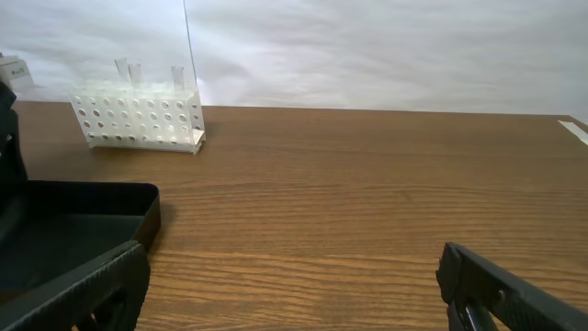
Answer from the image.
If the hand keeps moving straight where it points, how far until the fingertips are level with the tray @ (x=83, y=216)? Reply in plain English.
The tray @ (x=83, y=216) lies ahead of the gripper tips, along the gripper axis, by 7.8 inches.
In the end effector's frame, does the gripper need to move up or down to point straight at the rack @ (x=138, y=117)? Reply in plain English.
In the end effector's frame, the vertical direction toward the rack @ (x=138, y=117) is down.
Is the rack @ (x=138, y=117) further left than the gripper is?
yes
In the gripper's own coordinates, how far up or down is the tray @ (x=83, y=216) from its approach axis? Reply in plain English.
For the arm to point straight at the tray @ (x=83, y=216), its up/down shift in the gripper's frame is 5.5 inches down.
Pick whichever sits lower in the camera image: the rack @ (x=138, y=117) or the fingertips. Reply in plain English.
In the camera image, the fingertips appear lower than the rack @ (x=138, y=117).
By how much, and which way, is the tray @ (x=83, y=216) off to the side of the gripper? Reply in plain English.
The sideways correction needed to align the end effector with the tray @ (x=83, y=216) is 9.7 inches to the left.
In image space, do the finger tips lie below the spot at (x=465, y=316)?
No.
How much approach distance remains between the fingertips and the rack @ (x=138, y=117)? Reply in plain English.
Along where the gripper points, the separation between its tips and the rack @ (x=138, y=117) is 13.8 inches.
